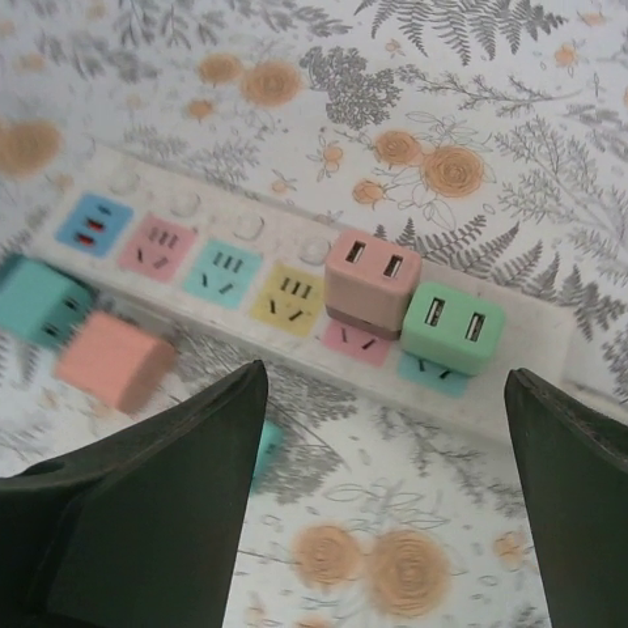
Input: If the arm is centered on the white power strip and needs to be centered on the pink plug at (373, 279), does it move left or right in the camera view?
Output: left
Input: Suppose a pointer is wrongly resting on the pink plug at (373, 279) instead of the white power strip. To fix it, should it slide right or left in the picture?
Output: right
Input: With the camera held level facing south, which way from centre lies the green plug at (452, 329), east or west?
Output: west
